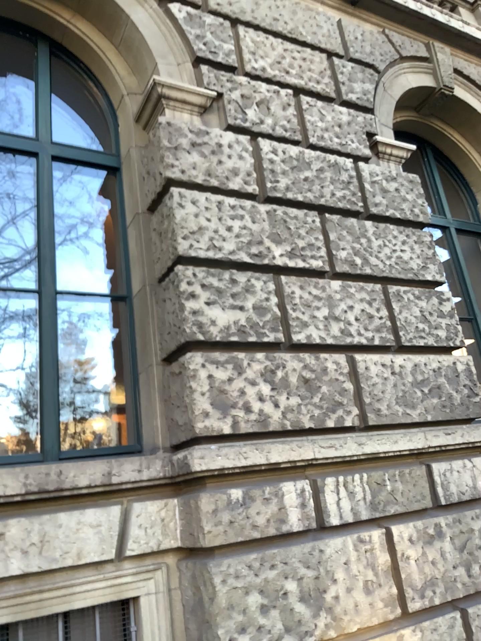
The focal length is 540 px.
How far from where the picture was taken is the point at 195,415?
2.76 metres

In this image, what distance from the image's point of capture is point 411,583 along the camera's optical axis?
2.96 meters

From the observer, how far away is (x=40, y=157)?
11.4 ft

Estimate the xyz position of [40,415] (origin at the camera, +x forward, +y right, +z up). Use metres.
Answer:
(2.94, -1.09, -0.56)

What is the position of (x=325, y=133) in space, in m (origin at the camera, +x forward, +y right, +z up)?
(4.00, 0.64, 1.35)

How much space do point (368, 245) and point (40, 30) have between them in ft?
8.93

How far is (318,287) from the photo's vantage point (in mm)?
3430

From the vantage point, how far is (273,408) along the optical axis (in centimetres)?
293

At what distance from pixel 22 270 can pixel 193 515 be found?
172 cm

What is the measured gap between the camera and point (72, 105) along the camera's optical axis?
4.07 metres

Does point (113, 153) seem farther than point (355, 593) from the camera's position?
Yes

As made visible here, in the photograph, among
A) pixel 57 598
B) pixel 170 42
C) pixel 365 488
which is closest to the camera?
pixel 57 598

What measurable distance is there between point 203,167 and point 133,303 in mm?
947

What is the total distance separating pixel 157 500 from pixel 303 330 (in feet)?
4.17

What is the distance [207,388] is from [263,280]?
796 mm

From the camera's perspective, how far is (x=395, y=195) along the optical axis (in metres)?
4.07

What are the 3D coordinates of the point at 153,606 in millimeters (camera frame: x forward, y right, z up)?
(2639, -425, -1436)

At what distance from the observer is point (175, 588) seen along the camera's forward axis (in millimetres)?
2641

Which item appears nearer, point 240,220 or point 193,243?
point 193,243

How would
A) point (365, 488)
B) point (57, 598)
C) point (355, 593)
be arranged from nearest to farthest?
1. point (57, 598)
2. point (355, 593)
3. point (365, 488)

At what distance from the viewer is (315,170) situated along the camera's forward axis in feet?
12.5

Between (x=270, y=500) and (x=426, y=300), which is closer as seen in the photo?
(x=270, y=500)

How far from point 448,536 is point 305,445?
43.3 inches
